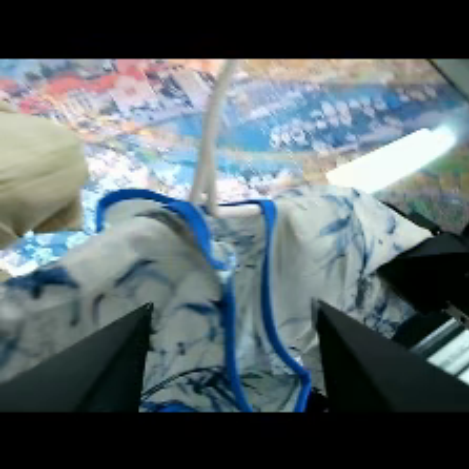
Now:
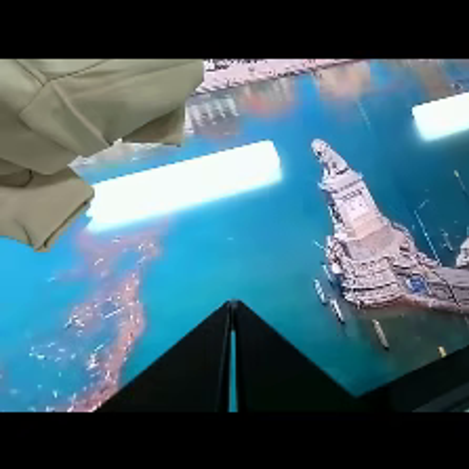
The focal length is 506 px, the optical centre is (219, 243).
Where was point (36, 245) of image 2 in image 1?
out of view
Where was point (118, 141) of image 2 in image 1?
[29, 234]
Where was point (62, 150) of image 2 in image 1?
out of view
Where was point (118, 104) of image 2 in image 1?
[22, 203]
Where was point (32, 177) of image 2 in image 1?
out of view
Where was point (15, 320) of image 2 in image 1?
out of view
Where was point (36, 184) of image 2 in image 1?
out of view
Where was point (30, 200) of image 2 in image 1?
out of view
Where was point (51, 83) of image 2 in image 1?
out of view
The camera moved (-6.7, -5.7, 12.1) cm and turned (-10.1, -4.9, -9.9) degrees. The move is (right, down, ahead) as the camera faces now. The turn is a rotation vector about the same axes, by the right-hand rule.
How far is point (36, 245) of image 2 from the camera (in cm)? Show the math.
In image 1: out of view, so can't triangulate
Depth ≈ 47.3 cm
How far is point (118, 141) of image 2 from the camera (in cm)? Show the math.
In image 1: (29, 234)
Lens distortion: small
Without the rotation = (29, 234) rotated by (10.1, 4.9, 9.9) degrees = (85, 116)
Disparity in x = 85 − 118 = -33 px
Pixels from centre = 85 − 219 = -134 px
Depth = (focal length × move right − pixels from centre × move ahead) / disparity = (506 × (-6.7) − (-134) × 12.1) / (-33) = (-3390.2 − (-1621.4)) / (-33) = -1768.8 / (-33) = 53.6 cm
